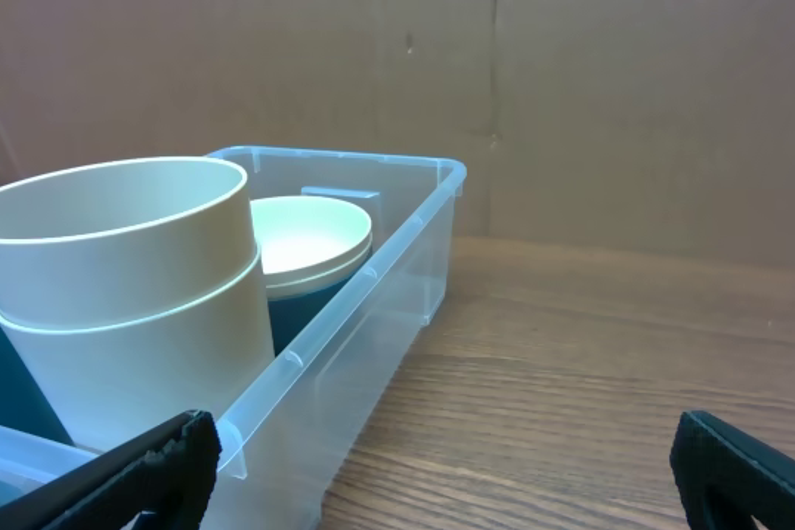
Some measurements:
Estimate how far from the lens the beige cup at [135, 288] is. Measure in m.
0.145 metres

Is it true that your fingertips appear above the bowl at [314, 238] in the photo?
No

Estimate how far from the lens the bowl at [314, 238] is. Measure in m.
0.472 metres

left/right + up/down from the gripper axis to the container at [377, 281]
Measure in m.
Left 0.035 metres, down 0.048 metres

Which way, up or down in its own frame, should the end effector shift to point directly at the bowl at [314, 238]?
Down

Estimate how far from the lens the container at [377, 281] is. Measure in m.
0.266 metres

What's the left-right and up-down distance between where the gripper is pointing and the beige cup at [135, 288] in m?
Left 0.093 metres, up 0.004 metres

